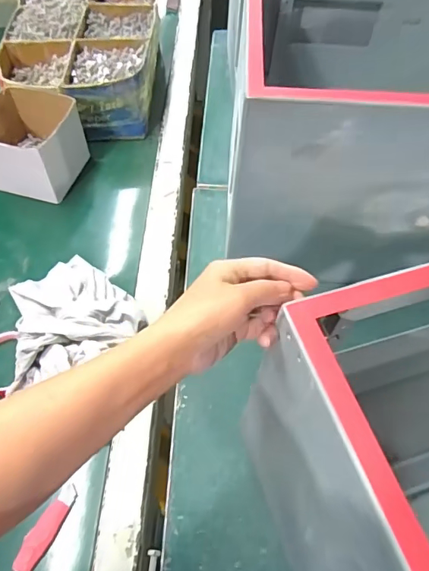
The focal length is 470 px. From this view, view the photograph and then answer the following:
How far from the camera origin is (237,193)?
0.564 meters

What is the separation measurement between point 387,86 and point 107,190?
48.9cm

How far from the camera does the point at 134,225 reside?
0.753 metres

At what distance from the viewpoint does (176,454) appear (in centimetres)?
57.2

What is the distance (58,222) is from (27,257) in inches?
3.34

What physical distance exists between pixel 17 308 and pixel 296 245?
410 millimetres

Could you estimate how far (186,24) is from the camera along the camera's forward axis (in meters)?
1.087

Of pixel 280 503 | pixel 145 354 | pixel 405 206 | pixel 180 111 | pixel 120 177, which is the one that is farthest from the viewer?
pixel 180 111

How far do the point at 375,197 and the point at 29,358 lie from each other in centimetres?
45.5

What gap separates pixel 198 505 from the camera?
536mm

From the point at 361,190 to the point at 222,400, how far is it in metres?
0.315

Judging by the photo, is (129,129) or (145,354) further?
(129,129)

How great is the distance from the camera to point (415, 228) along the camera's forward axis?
24.22 inches

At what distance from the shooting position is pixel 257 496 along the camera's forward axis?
1.795 feet

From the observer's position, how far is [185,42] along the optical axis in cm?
104.4

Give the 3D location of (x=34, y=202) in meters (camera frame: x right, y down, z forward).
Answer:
(-0.312, -0.144, 0.791)

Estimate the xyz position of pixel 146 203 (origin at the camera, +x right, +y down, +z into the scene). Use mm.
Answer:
(-116, -138, 779)

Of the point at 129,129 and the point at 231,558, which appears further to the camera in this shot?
the point at 129,129

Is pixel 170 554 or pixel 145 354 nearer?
pixel 145 354

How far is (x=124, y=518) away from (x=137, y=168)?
562mm

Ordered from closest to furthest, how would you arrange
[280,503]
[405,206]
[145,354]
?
1. [145,354]
2. [280,503]
3. [405,206]

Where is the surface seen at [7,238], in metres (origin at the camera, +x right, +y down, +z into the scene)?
(-0.336, -0.077, 0.741)

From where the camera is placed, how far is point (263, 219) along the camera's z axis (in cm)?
58.9
